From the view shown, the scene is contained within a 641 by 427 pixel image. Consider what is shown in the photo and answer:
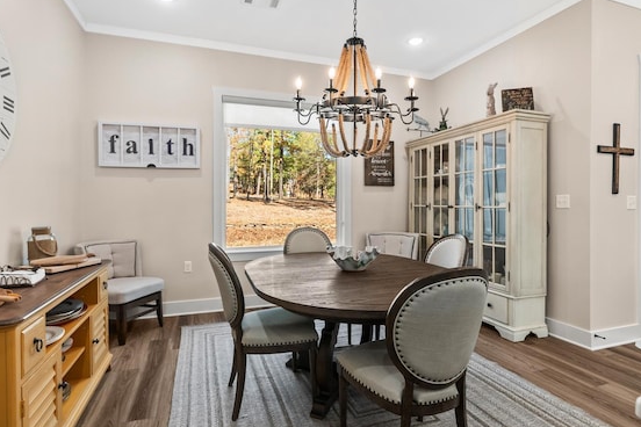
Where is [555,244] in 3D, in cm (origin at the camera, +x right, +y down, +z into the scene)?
(204, 26, 317)

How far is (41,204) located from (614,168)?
4366 mm

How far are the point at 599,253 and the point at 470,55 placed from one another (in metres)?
2.43

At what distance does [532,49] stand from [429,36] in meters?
0.96

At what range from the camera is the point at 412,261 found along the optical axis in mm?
2745

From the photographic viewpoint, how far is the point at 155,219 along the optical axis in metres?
3.67

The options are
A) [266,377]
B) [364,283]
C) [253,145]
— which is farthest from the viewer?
[253,145]

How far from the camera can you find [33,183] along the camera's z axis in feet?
8.00

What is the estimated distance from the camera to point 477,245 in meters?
3.48

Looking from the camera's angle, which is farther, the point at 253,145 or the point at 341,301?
the point at 253,145

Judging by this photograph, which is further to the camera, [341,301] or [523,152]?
[523,152]

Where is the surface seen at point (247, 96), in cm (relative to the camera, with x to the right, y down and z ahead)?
(-79, -127, 392)

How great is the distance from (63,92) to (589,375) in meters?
4.42

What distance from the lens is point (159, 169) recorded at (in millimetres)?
3662

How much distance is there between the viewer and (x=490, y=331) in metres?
3.37

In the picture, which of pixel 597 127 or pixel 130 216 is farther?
pixel 130 216

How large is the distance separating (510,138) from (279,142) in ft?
7.89

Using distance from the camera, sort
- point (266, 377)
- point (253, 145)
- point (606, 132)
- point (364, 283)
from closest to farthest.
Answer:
point (364, 283)
point (266, 377)
point (606, 132)
point (253, 145)

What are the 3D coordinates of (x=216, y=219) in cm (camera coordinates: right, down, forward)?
(-110, 6, 386)

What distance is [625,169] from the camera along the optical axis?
299 centimetres

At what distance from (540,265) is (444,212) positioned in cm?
106

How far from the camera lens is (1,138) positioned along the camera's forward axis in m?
2.01

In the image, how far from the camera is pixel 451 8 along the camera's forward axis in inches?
122
